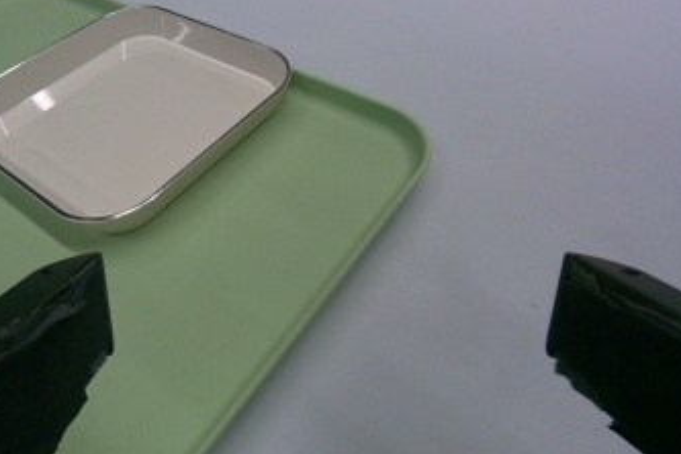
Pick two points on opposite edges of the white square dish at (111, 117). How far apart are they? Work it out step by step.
Actual size ~ 14.8 cm
Opposite edges: (24, 186), (207, 26)
Size in the image = sqrt((207 - 24)**2 + (186 - 26)**2) = 243 px
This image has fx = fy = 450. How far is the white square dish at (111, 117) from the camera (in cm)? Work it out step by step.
Distance from the camera = focal length * actual size / size in the image = 450 * 14.8 / 243 = 27.4 cm
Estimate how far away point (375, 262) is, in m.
0.194
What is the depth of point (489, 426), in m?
0.154
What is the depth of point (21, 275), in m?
0.200
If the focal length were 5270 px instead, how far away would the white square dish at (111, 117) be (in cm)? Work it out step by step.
Distance from the camera = focal length * actual size / size in the image = 5270 * 14.8 / 243 = 321.0 cm
